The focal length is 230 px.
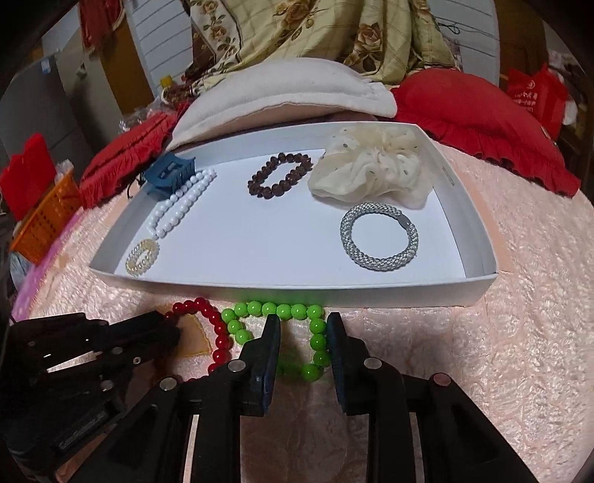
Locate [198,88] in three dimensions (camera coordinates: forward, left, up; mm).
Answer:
(639, 397, 691)

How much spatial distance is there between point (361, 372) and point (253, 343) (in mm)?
48

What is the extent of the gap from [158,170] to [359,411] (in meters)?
0.32

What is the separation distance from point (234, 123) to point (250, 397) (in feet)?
1.26

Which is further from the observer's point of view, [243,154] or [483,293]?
[243,154]

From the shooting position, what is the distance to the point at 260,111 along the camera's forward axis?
11.40 inches

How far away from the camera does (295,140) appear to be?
0.25 m

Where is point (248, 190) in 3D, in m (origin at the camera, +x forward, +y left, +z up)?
(0.223, 0.052, 0.076)

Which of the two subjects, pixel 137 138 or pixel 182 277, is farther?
pixel 137 138

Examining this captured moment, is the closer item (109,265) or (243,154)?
(109,265)

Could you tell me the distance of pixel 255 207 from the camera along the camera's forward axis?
0.665ft

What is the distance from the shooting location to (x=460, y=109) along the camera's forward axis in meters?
0.21

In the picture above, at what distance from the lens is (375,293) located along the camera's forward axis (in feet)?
0.36

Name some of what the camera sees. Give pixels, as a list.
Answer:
- green bead bracelet (282, 312)

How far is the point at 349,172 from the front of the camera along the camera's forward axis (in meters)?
0.16

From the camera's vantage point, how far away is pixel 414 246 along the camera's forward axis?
144mm

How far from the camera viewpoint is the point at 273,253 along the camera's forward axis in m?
0.17

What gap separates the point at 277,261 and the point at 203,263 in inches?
2.48
